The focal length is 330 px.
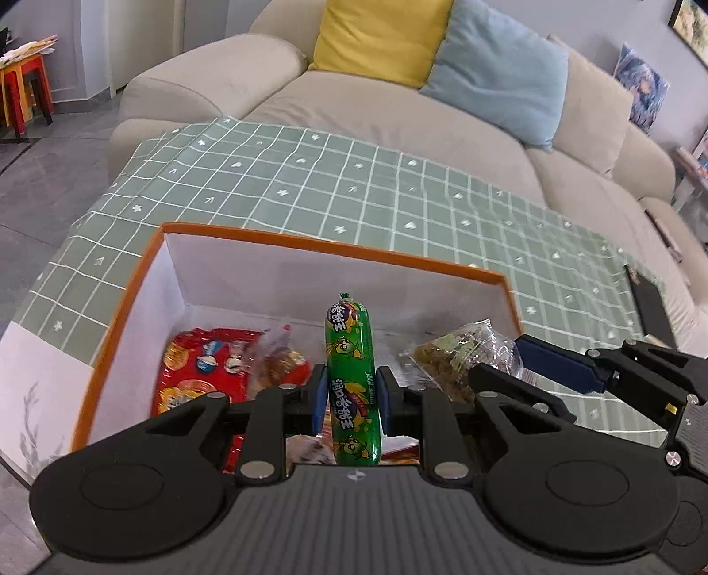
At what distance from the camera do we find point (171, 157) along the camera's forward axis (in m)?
0.455

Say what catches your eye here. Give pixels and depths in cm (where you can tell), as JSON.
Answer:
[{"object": "open orange-rimmed box", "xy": [336, 252], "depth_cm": 25.2}, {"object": "green checked cloth", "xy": [354, 186], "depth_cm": 49.6}, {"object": "black notebook", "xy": [651, 310]}, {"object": "red snack bag", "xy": [199, 372], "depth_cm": 24.8}, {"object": "green sausage stick", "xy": [352, 381], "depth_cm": 14.3}, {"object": "beige sofa", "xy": [398, 115], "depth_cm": 69.8}]

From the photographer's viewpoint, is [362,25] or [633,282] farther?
[362,25]

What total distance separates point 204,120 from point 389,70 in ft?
1.952

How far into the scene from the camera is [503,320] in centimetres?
25.9

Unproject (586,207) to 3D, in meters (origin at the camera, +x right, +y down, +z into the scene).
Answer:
(0.604, -0.235, 0.691)

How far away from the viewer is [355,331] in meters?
0.151

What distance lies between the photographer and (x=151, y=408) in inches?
8.78

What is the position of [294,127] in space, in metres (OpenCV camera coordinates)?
(-0.118, -0.330, 0.581)

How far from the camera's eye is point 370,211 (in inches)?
18.29

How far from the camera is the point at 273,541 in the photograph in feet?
0.137

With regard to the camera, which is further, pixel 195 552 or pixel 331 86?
pixel 331 86

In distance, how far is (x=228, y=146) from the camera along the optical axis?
50.2 centimetres

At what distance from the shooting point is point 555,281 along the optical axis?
18.62 inches

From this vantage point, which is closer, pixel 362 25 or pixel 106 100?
pixel 362 25

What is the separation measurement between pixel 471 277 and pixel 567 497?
238 mm

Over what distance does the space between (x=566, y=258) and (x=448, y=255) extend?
27.4cm

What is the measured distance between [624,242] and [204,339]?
0.940 meters
